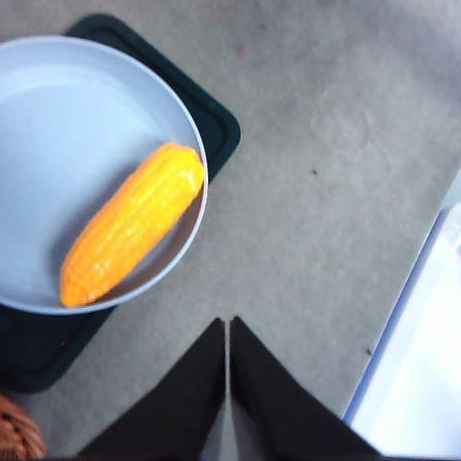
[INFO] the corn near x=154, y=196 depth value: 12.4 inches
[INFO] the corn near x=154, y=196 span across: 1.7 inches
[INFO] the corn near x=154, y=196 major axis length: 5.5 inches
